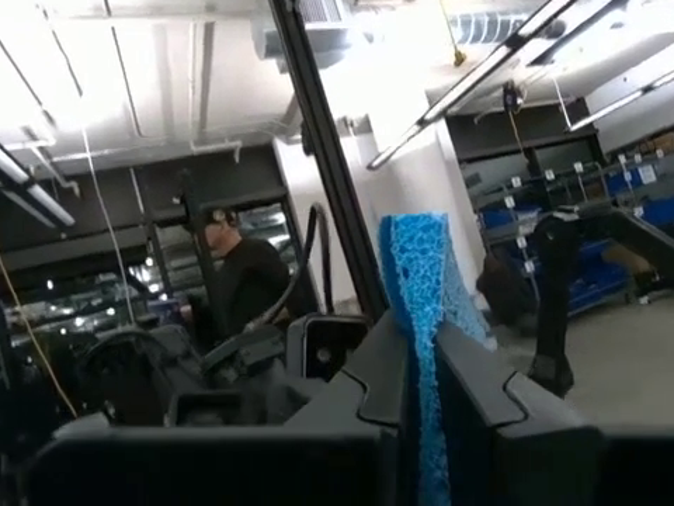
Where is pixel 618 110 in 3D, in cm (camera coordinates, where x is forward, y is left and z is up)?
(553.7, -362.1, 183.8)

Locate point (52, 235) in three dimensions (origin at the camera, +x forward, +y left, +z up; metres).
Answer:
(4.567, 2.703, 0.167)

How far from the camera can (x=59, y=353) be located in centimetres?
436.9

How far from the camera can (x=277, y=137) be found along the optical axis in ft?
17.702

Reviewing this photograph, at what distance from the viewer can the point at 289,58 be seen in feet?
2.317

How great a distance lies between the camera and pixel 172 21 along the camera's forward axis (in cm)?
317.5

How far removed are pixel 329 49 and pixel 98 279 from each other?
3144 mm

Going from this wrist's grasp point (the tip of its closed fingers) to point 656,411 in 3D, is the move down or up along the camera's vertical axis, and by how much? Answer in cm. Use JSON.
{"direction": "down", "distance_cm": 94.1}

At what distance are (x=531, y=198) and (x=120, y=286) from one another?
4655 millimetres

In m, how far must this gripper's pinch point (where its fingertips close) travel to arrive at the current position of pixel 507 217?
5.558

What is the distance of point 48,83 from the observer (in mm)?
3481

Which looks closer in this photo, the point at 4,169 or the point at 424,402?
the point at 424,402

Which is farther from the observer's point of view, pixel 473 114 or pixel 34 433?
pixel 473 114

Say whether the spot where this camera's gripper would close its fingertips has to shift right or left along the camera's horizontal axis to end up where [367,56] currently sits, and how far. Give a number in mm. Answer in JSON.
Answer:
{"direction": "right", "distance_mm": 213}

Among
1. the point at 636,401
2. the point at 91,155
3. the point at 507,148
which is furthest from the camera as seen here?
the point at 507,148

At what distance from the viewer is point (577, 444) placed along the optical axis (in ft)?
0.120

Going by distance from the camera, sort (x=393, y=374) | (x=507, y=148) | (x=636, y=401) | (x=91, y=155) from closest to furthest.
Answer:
(x=393, y=374), (x=636, y=401), (x=91, y=155), (x=507, y=148)

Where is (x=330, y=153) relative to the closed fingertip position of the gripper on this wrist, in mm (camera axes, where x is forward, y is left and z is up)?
(581, 28, 169)

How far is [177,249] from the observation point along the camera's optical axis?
15.973 feet

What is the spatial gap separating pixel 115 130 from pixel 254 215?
158.4cm

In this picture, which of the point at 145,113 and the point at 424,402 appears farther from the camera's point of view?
the point at 145,113

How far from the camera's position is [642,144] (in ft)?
17.636

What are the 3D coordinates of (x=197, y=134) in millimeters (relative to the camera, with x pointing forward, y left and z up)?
(4840, 1429, 1225)

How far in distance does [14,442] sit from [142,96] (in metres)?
3.019

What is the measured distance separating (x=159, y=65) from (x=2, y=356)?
9.547 feet

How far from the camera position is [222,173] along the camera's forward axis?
5250 millimetres

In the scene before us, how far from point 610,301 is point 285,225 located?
3.984 meters
